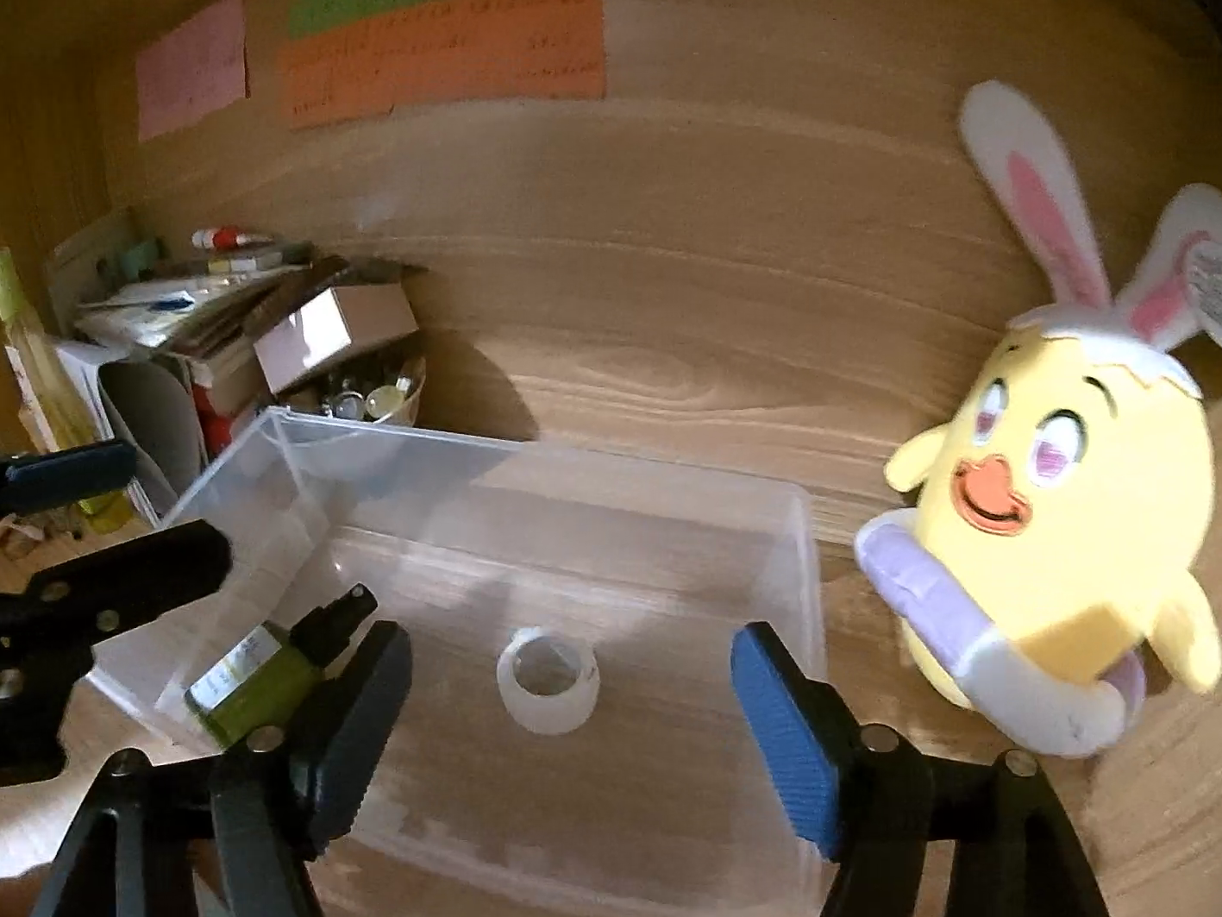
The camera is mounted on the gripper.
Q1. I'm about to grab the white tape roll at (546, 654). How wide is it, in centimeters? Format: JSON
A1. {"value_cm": 3.9}

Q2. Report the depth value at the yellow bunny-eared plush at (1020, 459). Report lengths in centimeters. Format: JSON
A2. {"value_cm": 14.2}

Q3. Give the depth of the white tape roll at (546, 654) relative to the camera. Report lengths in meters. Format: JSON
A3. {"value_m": 0.204}

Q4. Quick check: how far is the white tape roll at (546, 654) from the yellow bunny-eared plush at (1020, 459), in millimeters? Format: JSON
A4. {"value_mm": 199}

